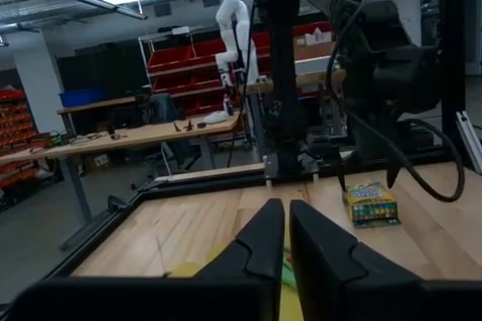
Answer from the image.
Question: How wide do my fingers need to spread to hold the yellow-green crayon box?
Answer: About 7.5 cm.

Question: What's the distance from my viewpoint to the yellow-green crayon box?
Answer: About 52.4 cm.

